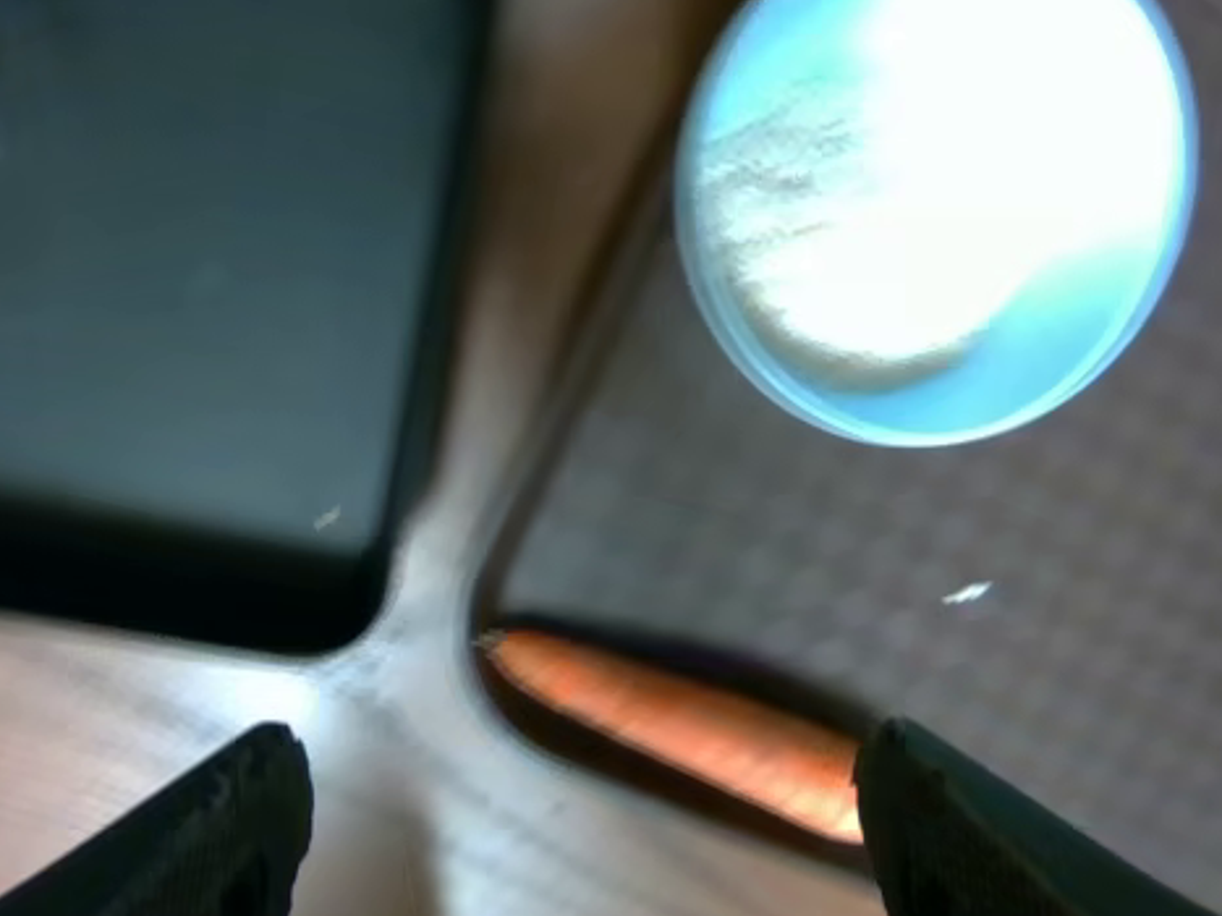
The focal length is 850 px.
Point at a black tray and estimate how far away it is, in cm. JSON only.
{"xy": [103, 197], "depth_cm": 21.7}
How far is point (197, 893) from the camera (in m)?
0.073
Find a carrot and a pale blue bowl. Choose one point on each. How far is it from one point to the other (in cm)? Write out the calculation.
Carrot: pixel (765, 755), depth ≈ 24.1 cm
Pale blue bowl: pixel (1068, 323), depth ≈ 21.6 cm
Gap in the image plane ≈ 13.9 cm
Depth gap = 24.1 - 21.6 = 2.5 cm
Straight-line distance = √(gap in the image plane² + depth gap²) = √(13.9² + 2.5²) = 14.1 cm
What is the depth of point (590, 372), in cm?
23.8
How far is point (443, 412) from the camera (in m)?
0.238
